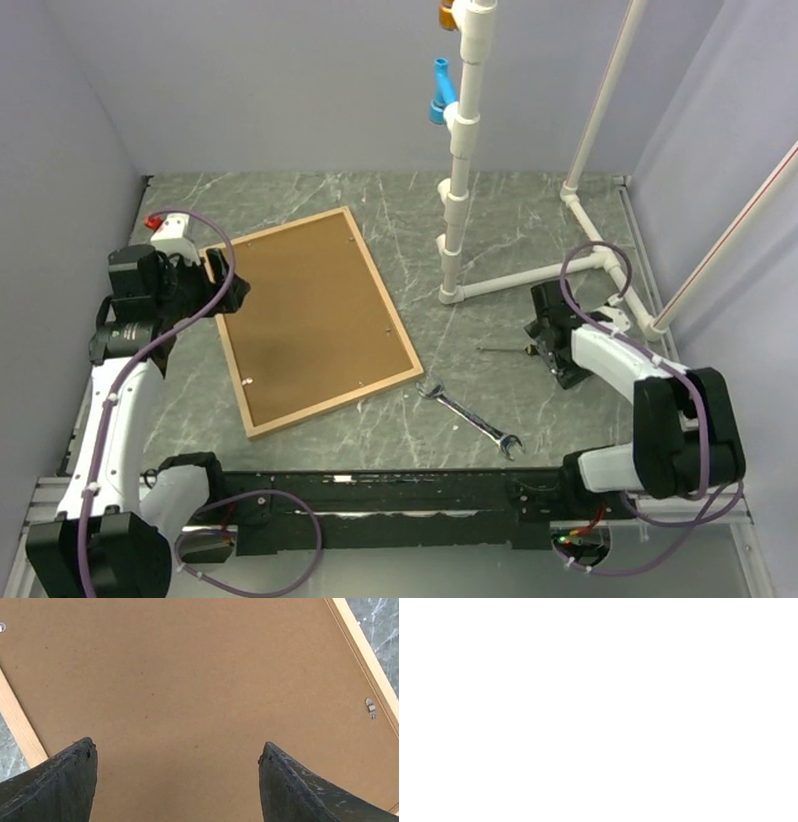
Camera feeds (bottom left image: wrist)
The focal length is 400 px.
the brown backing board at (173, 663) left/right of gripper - left
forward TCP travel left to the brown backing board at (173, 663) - 17 cm
